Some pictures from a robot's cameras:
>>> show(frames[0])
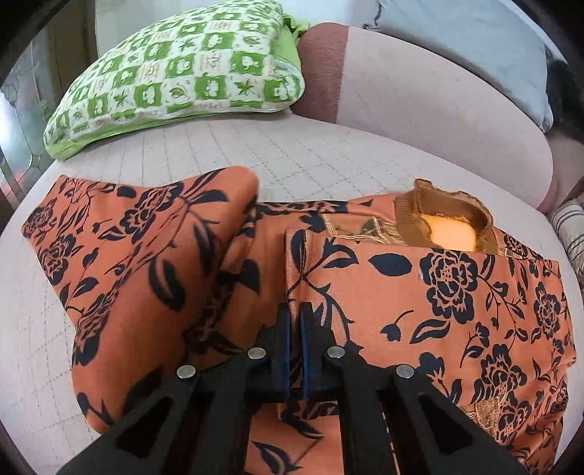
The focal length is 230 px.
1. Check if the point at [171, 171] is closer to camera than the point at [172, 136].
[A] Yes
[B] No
[A]
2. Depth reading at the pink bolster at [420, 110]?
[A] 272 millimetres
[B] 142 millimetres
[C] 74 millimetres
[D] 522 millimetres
[A]
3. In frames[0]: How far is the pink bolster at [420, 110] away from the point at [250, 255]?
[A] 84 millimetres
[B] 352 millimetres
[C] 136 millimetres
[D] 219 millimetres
[B]
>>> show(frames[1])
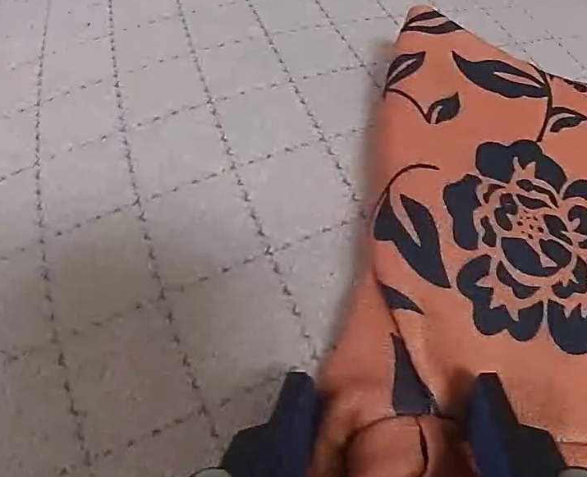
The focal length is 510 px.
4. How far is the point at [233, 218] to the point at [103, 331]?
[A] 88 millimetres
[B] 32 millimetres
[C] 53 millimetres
[C]
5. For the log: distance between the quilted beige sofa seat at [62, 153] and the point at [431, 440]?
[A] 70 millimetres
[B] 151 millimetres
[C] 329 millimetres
[B]
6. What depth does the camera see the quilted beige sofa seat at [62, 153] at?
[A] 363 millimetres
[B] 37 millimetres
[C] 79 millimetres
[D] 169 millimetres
[D]
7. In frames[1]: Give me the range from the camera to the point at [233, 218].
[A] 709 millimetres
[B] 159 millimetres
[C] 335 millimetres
[B]
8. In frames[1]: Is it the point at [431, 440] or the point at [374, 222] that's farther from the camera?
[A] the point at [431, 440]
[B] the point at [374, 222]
[B]
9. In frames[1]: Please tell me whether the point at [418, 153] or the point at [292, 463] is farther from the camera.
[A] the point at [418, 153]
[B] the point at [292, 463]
[A]
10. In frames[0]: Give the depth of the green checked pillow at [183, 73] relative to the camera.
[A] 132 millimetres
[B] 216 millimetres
[B]
